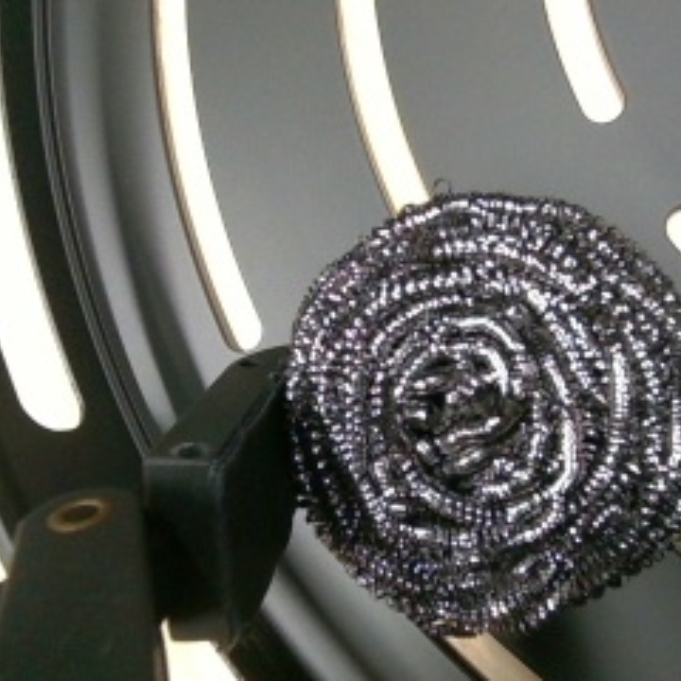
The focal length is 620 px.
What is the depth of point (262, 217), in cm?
12.4
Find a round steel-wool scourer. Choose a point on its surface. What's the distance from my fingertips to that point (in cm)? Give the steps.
Where the fingertips would meet: pixel (481, 376), depth ~ 11.2 cm
Round steel-wool scourer: pixel (503, 378), depth ~ 6.5 cm
Forward = object depth - fingertip depth = 6.5 - 11.2 = -4.7 cm
Right of the fingertips ~ -0.1 cm
Down from the fingertips ~ -0.2 cm
Total distance = sqrt(forward**2 + right**2 + down**2) = sqrt((-4.7)**2 + (-0.1)**2 + (-0.2)**2) = 4.7 cm
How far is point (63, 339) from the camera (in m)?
0.12
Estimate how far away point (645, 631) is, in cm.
10.7
